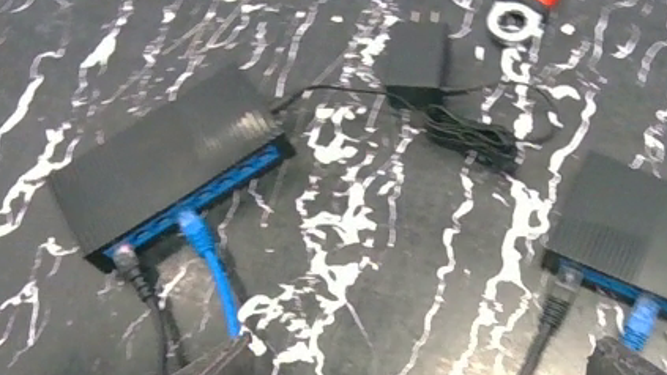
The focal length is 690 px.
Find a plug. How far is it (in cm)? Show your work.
Pixel: (417, 40)
Opposite edges: (384, 59), (447, 62)
Apparent size = √((447 - 384)² + (62 - 59)²) = 63 px
True size ≈ 3.9 cm
Distance = focal length · true size / apparent size = 690 · 3.9 / 63 = 42.7 cm
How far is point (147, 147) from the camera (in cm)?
42.0
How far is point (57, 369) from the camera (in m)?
0.403
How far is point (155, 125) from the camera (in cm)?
42.4
